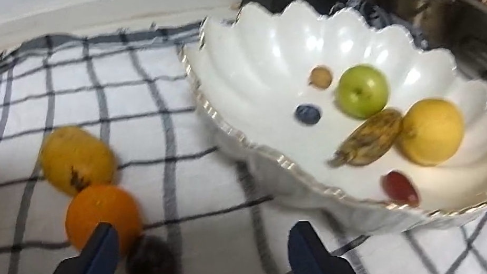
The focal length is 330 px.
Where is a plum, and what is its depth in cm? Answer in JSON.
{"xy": [149, 259], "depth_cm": 16.2}
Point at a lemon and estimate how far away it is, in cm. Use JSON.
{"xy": [433, 130], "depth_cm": 19.9}
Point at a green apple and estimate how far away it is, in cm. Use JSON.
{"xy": [362, 90], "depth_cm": 25.1}
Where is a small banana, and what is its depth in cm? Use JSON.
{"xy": [368, 143], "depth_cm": 21.0}
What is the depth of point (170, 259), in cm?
16.6
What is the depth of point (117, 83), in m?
0.330
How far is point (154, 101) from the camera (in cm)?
30.5
